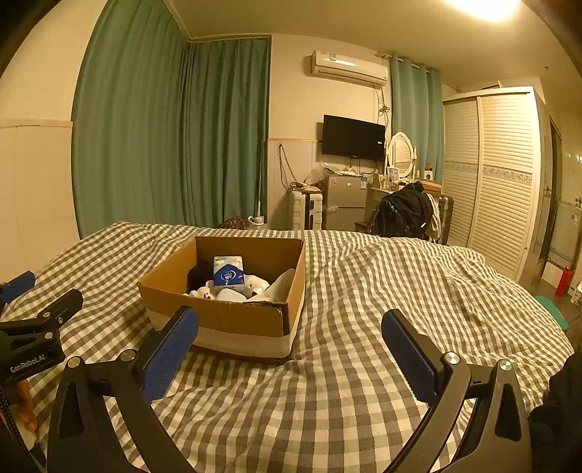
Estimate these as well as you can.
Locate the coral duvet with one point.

I can't tell, because I don't see any coral duvet.

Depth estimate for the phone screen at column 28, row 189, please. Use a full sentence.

I'd need a view that shows the phone screen, and this one doesn't.

what is distance of the point at column 227, row 197 to the camera
Tell me briefly.

Looks like 231 centimeters.

Point to the open cardboard box.

column 233, row 317

What is the true 3D distance from the checked bedspread at column 364, row 291 to the point at column 297, row 327? Tell me briefly.

About 12 centimeters.

Can you tell if the point at column 276, row 206 is closer to the camera than the point at column 122, row 241? (Y/N)

N

